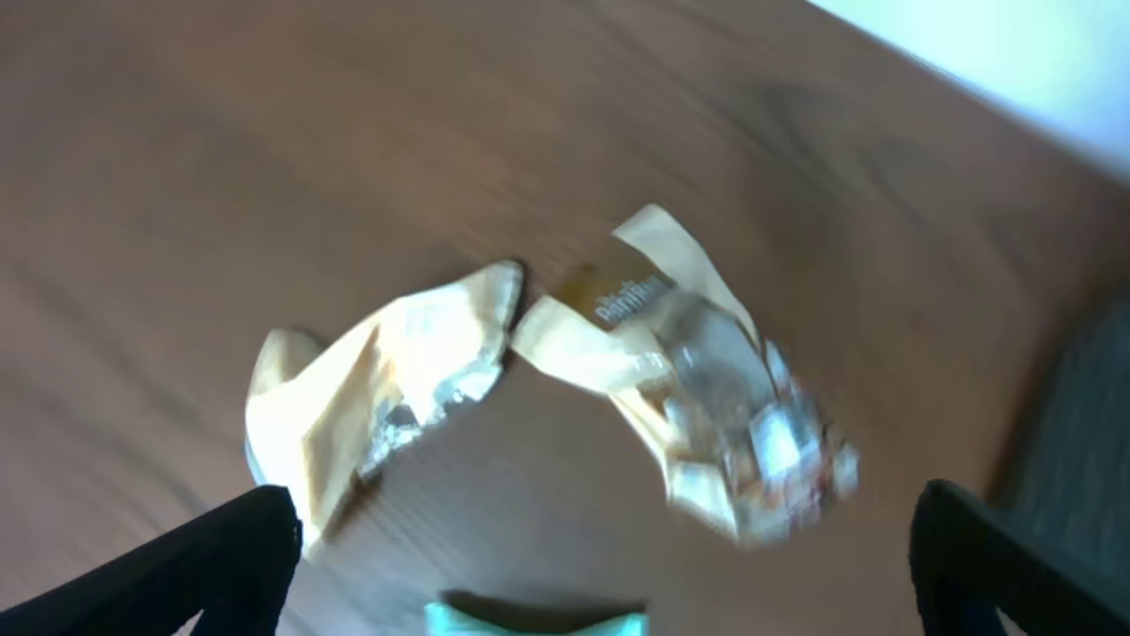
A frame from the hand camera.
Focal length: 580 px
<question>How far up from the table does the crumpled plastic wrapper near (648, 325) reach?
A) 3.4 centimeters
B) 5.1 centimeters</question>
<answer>B) 5.1 centimeters</answer>
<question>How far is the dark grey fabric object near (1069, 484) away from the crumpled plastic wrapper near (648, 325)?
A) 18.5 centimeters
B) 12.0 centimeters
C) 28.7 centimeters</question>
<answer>C) 28.7 centimeters</answer>
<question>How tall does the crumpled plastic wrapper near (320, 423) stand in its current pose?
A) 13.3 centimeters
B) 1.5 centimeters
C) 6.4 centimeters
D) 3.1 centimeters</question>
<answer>C) 6.4 centimeters</answer>
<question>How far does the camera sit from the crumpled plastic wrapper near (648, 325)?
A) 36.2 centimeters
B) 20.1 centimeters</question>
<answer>A) 36.2 centimeters</answer>
